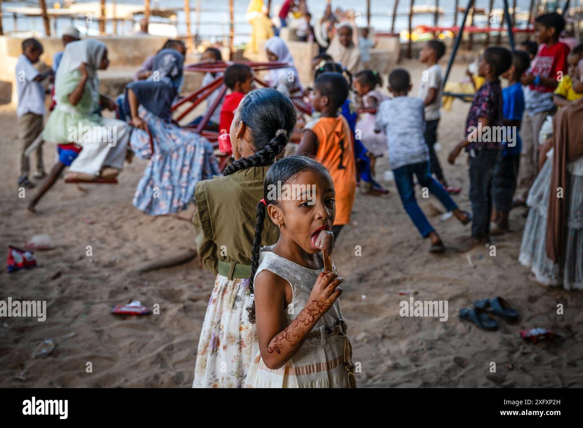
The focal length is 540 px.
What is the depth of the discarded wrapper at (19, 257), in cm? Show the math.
Edge pixels: (6, 259), (36, 259)
Real span ~ 23.7 cm
Apparent span = 36 - 6 = 30 px
Distance = focal length * real span / apparent span = 540 * 23.7 / 30 = 426.6 cm
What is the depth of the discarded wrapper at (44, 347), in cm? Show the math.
Edge pixels: (32, 356), (55, 343)
Real span ~ 15.8 cm
Apparent span = sqrt((55 - 32)**2 + (356 - 343)**2) = 26 px
Distance = focal length * real span / apparent span = 540 * 15.8 / 26 = 328.2 cm
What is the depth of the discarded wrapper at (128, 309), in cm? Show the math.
Edge pixels: (111, 311), (151, 311)
Real span ~ 28.3 cm
Apparent span = 151 - 111 = 40 px
Distance = focal length * real span / apparent span = 540 * 28.3 / 40 = 382.1 cm
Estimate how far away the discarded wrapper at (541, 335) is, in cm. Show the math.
Edge pixels: (520, 335), (562, 336)
Real span ~ 26.7 cm
Apparent span = sqrt((562 - 520)**2 + (336 - 335)**2) = 42 px
Distance = focal length * real span / apparent span = 540 * 26.7 / 42 = 343.3 cm
